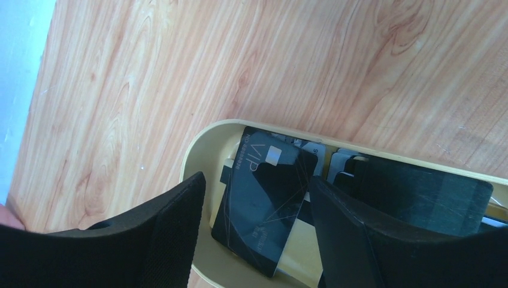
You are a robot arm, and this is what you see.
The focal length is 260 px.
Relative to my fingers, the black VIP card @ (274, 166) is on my right.
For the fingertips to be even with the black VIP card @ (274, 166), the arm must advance 13 millimetres.
